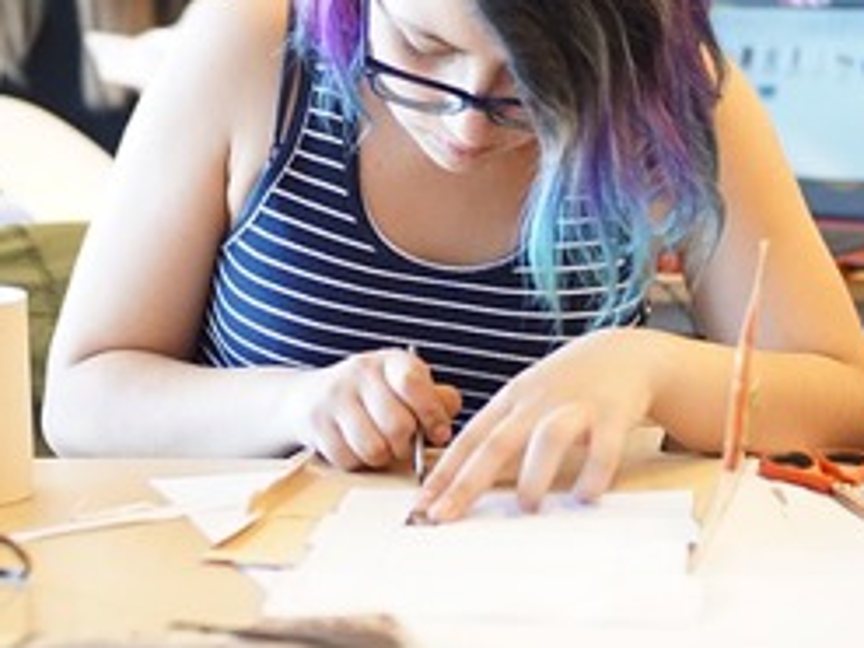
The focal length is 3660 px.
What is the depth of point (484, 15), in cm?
232.3
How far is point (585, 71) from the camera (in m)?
2.346
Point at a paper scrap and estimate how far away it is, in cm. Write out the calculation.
Location: (501, 562)
Edge pixels: (257, 576), (687, 555)
Size in pixels = √((687 - 257)² + (576 - 555)²) = 431 px
True size ≈ 25.1 cm
Distance = focal length × true size / size in pixels = 3660 × 25.1 / 431 = 213.1 cm
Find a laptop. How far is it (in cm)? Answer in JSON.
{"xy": [855, 99], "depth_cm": 377.0}
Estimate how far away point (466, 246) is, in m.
2.588
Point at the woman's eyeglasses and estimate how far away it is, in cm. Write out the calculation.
Location: (442, 96)
Edge pixels: (365, 71), (529, 120)
Size in pixels = √((529 - 365)² + (120 - 71)²) = 171 px
True size ≈ 11.3 cm
Distance = focal length × true size / size in pixels = 3660 × 11.3 / 171 = 241.9 cm
